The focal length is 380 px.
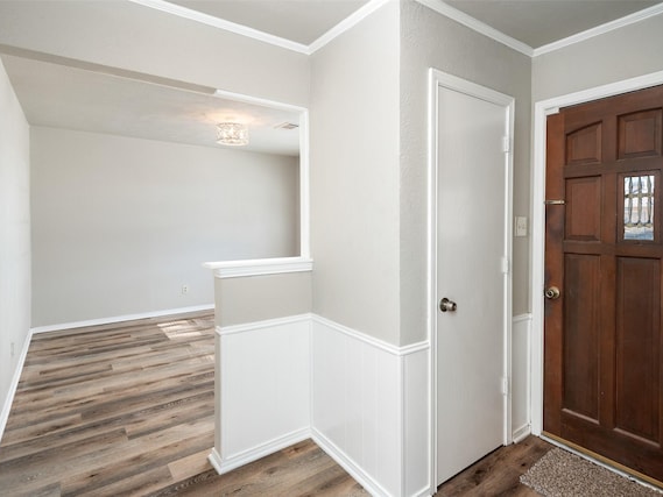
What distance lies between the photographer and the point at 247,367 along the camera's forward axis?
216 cm

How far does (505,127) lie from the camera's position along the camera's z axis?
2137mm

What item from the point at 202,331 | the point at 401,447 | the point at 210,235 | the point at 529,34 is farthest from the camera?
the point at 210,235

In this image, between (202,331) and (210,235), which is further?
(210,235)

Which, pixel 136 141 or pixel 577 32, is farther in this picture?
pixel 136 141

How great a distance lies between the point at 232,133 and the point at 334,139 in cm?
234

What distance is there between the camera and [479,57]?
2004 millimetres

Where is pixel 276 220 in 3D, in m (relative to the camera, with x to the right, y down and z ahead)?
(-0.95, -0.49, 6.61)

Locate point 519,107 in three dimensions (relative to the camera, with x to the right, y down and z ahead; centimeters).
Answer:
(113, -85, 222)

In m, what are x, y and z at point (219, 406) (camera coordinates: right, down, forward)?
(-0.61, 0.87, 2.09)

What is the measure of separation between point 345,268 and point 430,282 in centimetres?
48

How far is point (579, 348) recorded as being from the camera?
214 centimetres

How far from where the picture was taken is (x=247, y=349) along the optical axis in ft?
7.06

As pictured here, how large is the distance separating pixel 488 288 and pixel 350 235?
0.84 meters

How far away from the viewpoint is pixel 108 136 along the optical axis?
5.07 m

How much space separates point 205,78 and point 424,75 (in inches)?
43.7

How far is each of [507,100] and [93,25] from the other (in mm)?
2106

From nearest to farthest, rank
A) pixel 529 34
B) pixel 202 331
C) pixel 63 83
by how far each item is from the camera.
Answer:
pixel 529 34 → pixel 63 83 → pixel 202 331

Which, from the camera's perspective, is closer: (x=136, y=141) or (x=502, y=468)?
(x=502, y=468)

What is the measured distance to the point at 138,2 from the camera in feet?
5.82

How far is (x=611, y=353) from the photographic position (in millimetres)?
1997

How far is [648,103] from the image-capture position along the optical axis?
6.00ft

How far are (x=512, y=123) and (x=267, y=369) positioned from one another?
2024 mm
